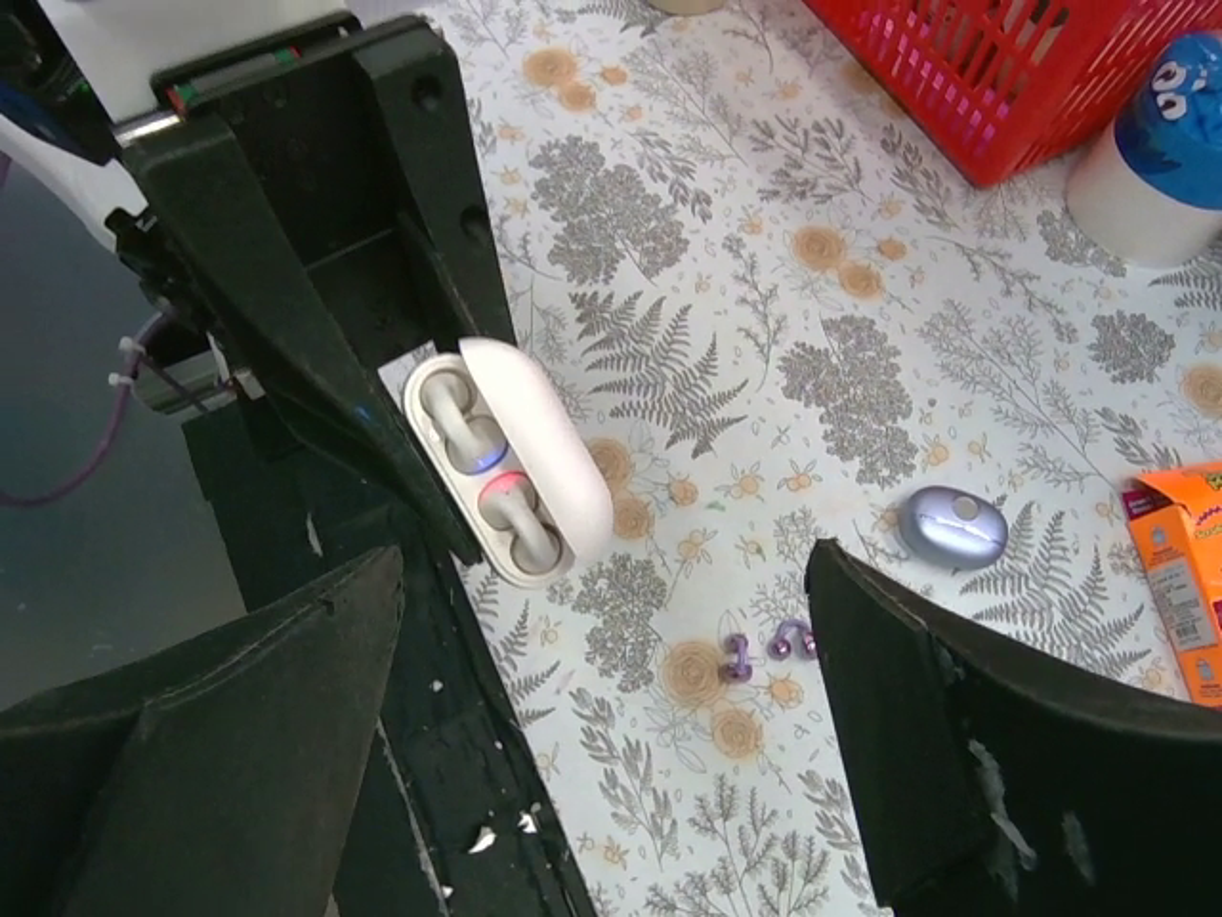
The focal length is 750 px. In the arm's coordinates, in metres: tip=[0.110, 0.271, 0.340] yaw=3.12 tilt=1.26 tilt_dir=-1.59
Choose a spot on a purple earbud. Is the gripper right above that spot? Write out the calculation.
Purple earbud: pixel (736, 669)
Where the gripper would land: (626, 704)
Offset right in the picture ≈ 0.066 m
Offset up in the picture ≈ 0.017 m
Picture right, in the arm's axes = (cos(yaw), sin(yaw)) = (cos(3.12), sin(3.12)) = (-1.000, 0.022)
Picture up, in the arm's axes = (-sin(yaw), cos(yaw)) = (-0.022, -1.000)
Move = offset right × picture right + offset up × picture up = 0.066 × (-1.000, 0.022) + 0.017 × (-0.022, -1.000) = (-0.066, -0.016) m
Target = tip + move = (0.110, 0.271) + (-0.066, -0.016) = (0.044, 0.255) m
Length of the move = √((-0.066)² + (-0.016)²) = 0.068 m
Lined up (within 0.02 m)? 0.068 ≥ 0.02, so no
